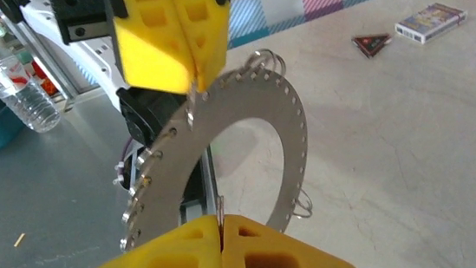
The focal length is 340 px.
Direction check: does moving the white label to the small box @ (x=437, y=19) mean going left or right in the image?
right
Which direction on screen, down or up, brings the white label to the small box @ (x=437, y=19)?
up
